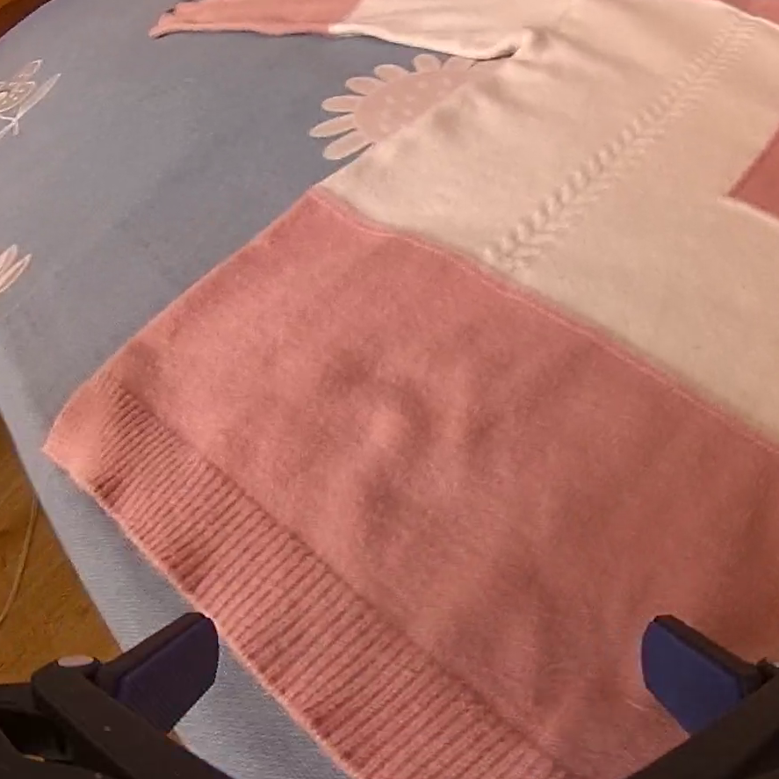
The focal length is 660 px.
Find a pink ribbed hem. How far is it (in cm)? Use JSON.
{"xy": [411, 732], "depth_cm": 16.7}
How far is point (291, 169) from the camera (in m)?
0.312
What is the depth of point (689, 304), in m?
0.222
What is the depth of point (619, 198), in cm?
25.3
